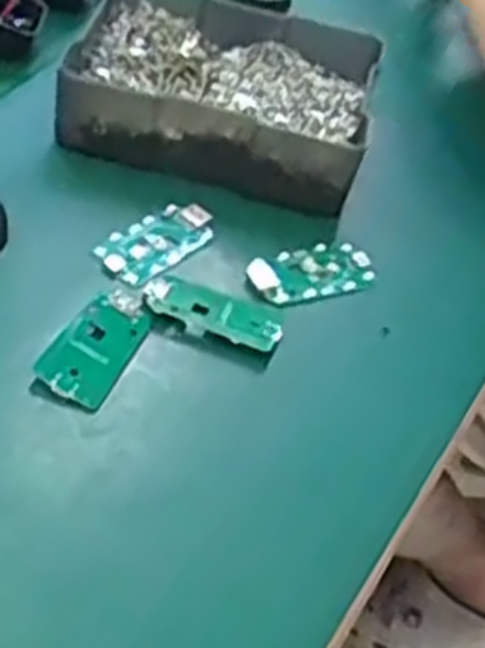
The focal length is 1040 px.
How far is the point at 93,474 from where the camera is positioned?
41.4 cm

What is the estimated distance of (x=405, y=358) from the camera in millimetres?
492

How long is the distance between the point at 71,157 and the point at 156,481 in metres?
0.211

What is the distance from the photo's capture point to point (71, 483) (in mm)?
411

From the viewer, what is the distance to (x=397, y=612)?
100.2cm

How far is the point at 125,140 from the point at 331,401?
182 millimetres

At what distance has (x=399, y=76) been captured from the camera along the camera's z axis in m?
0.862

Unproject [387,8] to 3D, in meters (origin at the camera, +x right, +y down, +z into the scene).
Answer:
(0.114, -0.251, 0.861)

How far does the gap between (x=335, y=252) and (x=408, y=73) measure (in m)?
0.384

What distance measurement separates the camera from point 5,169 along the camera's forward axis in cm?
52.8

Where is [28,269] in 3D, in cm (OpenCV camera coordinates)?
(-10.2, -2.6, 49.1)

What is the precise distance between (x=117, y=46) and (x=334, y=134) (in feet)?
0.442

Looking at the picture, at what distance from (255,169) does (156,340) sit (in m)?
0.125

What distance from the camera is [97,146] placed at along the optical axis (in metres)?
0.549

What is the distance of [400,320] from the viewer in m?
0.512

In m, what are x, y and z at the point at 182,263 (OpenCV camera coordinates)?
(-0.029, -0.029, 0.509)

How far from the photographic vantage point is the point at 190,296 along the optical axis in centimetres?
48.3

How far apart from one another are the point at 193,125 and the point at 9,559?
0.255 metres
